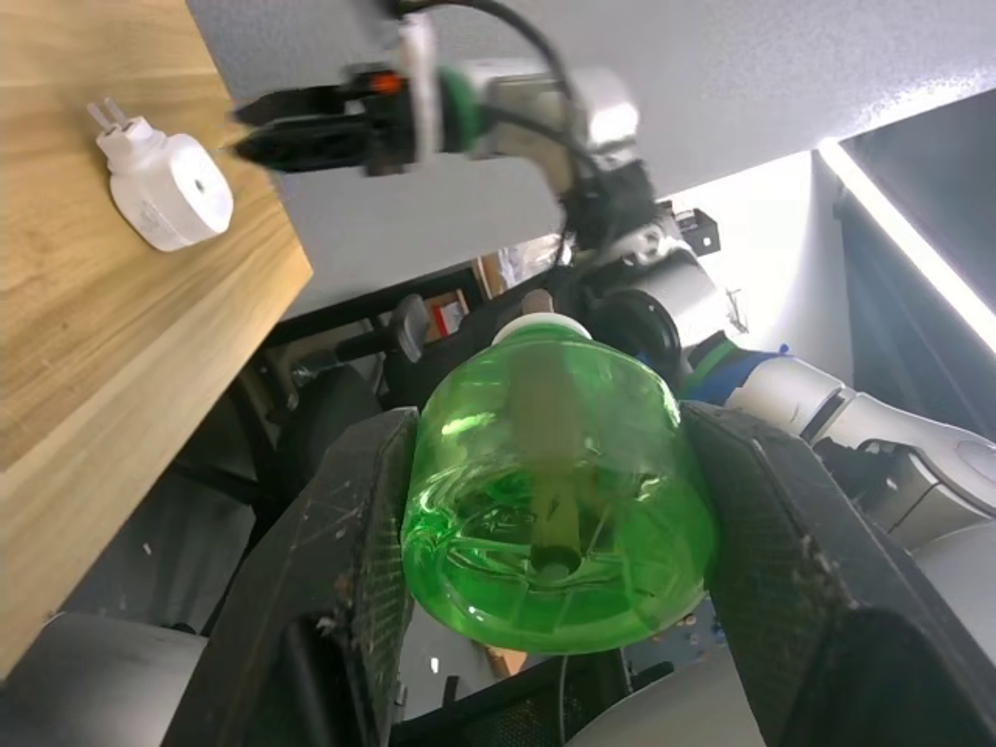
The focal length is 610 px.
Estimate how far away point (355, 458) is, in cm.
7.9
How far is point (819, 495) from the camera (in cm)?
6.8
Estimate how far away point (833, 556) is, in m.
0.061
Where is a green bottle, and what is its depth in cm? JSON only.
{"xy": [557, 533], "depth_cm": 8.1}
